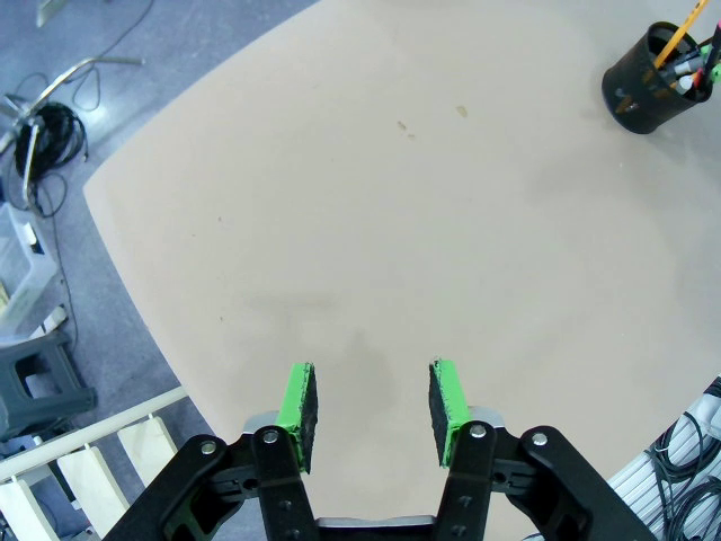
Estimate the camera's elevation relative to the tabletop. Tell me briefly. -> It's 359 millimetres up.
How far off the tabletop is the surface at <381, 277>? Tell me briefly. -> Its height is 0 millimetres.
